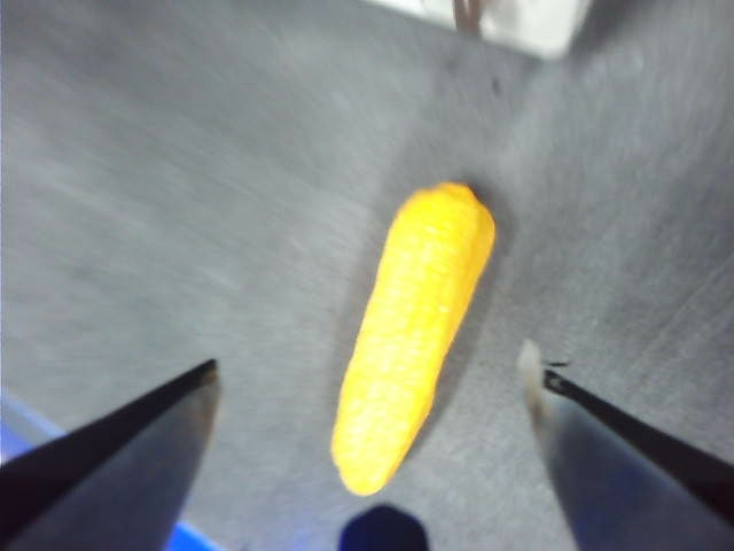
How far back from the lens is the spot at pixel column 660, row 269? Answer in centimetres. 22.5 centimeters, roughly.
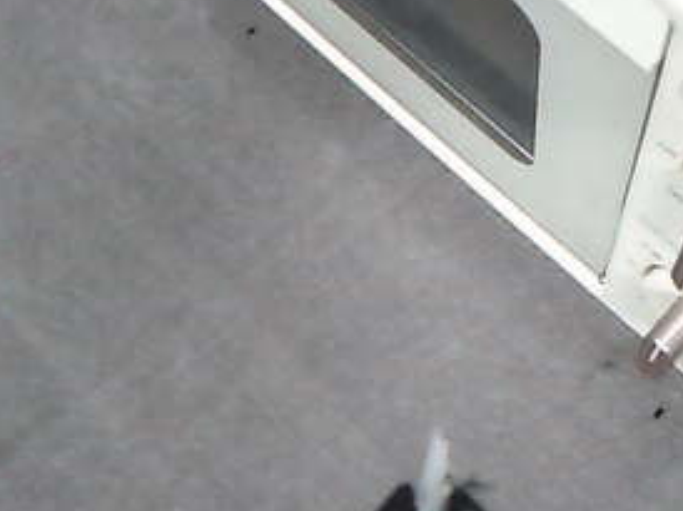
How far back from the lens is the spot at pixel column 175, row 41? Answer in centimetres. 44.6 centimeters, roughly.
